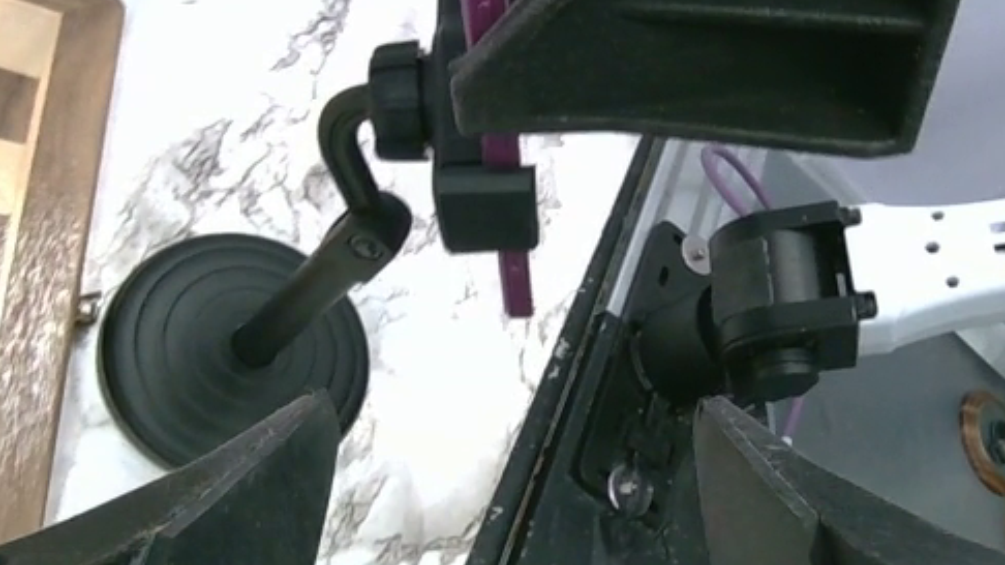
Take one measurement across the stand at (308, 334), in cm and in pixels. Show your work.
Actual span ~ 9.5 cm
Edges: (222, 234), (362, 398)
Span in pixels = sqrt((362 - 222)**2 + (398 - 234)**2) = 216 px
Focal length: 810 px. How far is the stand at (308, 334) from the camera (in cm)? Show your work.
Depth = focal length * actual span / span in pixels = 810 * 9.5 / 216 = 35.6 cm
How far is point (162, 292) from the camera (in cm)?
33.3
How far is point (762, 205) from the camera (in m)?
0.63
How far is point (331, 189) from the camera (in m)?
0.41
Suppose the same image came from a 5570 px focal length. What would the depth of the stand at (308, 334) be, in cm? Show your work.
Depth = focal length * actual span / span in pixels = 5570 * 9.5 / 216 = 245.0 cm
